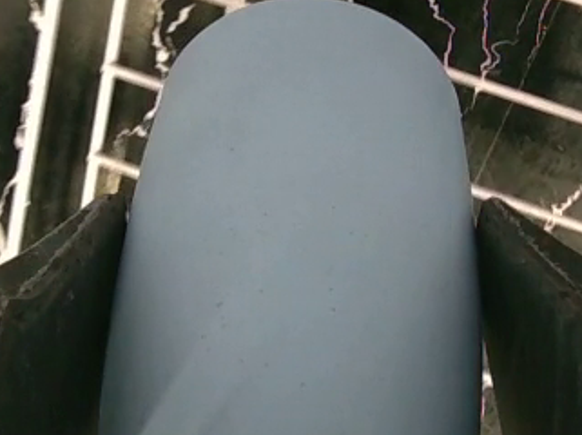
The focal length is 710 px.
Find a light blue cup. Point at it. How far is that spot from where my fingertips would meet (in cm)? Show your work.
Where the fingertips would meet: at (305, 214), depth ≈ 14.9 cm
Light blue cup: at (292, 399), depth ≈ 9.4 cm
Forward = object depth − fingertip depth = 9.4 − 14.9 = -5.5 cm
Right of the fingertips ≈ -0.1 cm
Down from the fingertips ≈ 1.8 cm
Straight-line distance = √(forward² + right² + down²) = √((-5.5)² + (-0.1)² + 1.8²) = 5.8 cm
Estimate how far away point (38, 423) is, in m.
0.10
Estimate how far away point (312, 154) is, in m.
0.12
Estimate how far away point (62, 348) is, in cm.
10.3
